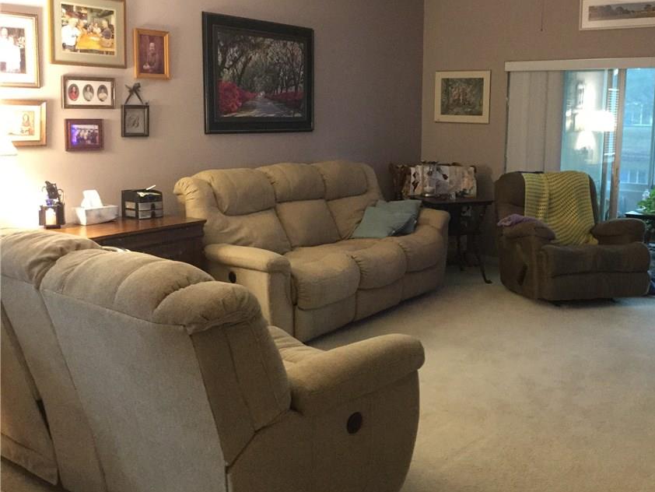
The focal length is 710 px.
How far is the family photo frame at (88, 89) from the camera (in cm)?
438.0
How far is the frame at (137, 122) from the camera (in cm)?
471.9
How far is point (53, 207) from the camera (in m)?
4.08
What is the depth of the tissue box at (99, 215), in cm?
447.9
